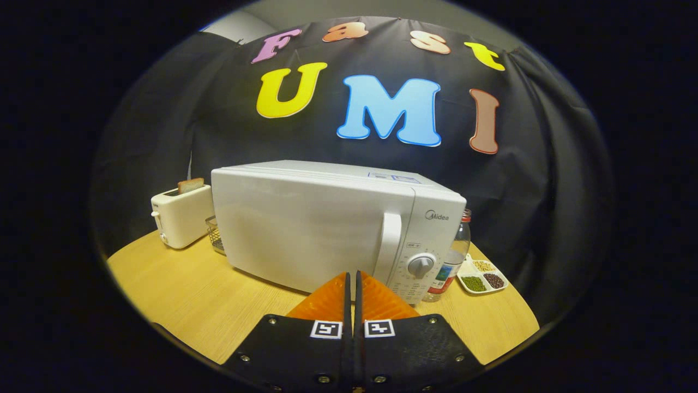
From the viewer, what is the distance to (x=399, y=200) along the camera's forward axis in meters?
0.19

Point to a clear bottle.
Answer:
(456, 256)

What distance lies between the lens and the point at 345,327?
0.06 meters

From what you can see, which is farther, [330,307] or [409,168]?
[409,168]

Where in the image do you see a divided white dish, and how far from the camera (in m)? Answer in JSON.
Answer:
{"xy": [482, 276], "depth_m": 0.318}

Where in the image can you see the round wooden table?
(180, 299)

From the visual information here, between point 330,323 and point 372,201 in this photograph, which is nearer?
point 330,323

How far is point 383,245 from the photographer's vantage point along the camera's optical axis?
0.586 feet

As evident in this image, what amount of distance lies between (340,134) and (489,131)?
0.55m

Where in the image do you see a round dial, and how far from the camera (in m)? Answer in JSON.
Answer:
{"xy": [421, 265], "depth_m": 0.210}

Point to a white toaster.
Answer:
(180, 218)

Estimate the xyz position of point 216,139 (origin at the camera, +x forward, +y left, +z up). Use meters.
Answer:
(0.615, 0.664, 0.354)

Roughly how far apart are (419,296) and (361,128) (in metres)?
0.55

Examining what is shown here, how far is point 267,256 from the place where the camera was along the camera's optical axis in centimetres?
24.9

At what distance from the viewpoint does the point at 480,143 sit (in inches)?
18.62

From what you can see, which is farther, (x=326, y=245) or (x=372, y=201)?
(x=326, y=245)

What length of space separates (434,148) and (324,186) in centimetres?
46.8

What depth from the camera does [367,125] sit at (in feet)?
1.75

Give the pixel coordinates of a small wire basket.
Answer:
[215, 235]

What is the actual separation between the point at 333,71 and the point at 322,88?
0.340 ft

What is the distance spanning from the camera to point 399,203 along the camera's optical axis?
0.19 m

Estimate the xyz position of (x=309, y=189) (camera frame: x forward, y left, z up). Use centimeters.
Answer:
(19.7, 5.0, 1.8)

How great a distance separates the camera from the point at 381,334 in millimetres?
54
